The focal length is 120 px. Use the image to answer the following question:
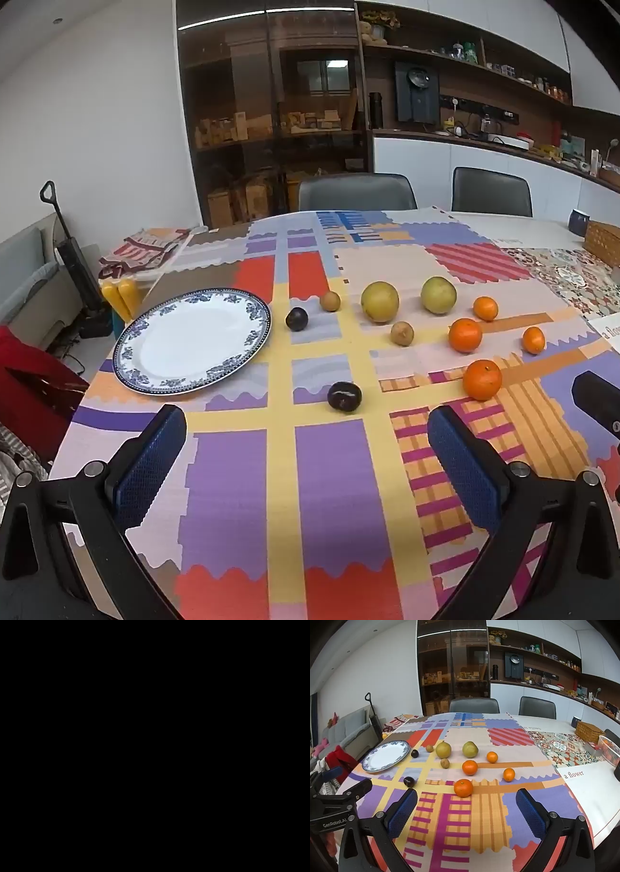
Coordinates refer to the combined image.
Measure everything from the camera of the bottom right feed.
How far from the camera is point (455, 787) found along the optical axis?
0.25 metres

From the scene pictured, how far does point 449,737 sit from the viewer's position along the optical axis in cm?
50.2

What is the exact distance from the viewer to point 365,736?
1488mm

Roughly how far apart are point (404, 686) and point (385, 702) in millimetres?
479

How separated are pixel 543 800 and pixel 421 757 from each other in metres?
0.38

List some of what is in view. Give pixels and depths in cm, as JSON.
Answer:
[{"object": "counter", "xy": [533, 686], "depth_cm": 106.2}]

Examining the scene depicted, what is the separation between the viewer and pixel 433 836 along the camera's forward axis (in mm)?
175

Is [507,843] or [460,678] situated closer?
[507,843]

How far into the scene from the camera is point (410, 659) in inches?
47.72

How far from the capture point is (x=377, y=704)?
1.56 m

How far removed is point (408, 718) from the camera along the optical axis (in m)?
1.52

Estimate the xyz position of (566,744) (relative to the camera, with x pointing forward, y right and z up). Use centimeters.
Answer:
(42.9, 47.7, 4.3)

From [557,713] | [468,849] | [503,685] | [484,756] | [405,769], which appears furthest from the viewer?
[557,713]

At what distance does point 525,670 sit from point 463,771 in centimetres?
177.4

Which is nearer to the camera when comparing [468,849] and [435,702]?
[468,849]

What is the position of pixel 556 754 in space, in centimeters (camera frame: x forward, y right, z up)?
(37.2, 35.0, -0.2)

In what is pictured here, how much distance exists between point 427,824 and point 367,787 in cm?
13.6

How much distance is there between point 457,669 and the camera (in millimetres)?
1170
